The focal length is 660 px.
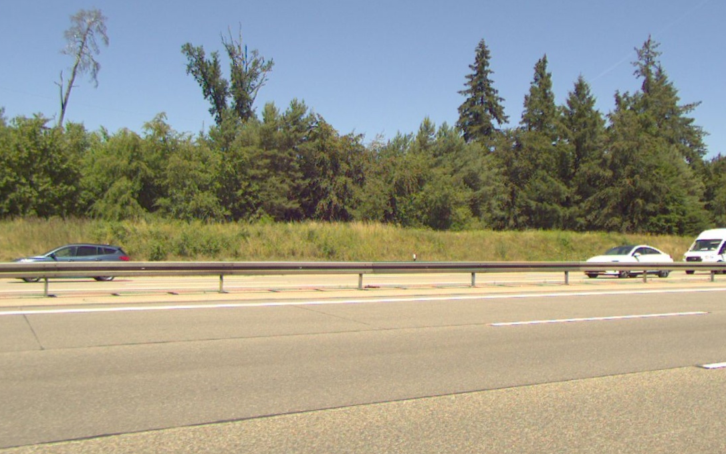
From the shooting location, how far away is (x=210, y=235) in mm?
38905

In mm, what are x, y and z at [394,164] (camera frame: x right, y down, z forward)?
(3175, -6315, 69819)

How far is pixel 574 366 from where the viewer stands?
755 centimetres

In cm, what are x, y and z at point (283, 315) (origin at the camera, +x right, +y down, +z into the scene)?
(-134, 142, 1092)

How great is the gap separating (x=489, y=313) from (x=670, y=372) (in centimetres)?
484

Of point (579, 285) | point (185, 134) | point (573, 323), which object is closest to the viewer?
point (573, 323)

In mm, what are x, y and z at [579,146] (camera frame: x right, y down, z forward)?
(25709, -9222, 80549)

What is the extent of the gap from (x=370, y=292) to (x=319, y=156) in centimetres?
4835

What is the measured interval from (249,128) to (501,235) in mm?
25733

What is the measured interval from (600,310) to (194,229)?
1198 inches

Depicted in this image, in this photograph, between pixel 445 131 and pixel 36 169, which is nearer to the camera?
pixel 36 169

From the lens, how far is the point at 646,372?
7.27 metres

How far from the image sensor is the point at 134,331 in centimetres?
889

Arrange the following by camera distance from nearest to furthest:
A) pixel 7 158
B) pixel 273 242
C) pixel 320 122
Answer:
1. pixel 273 242
2. pixel 7 158
3. pixel 320 122

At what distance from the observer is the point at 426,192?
214 feet

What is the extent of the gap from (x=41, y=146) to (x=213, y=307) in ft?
135

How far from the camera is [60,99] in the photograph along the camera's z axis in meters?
71.9

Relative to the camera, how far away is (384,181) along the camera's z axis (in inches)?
2596

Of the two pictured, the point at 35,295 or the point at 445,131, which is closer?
the point at 35,295

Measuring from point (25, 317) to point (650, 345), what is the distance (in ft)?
30.2

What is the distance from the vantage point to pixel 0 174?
1696 inches

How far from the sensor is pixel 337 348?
8.19 meters

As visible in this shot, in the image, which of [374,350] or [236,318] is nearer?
[374,350]
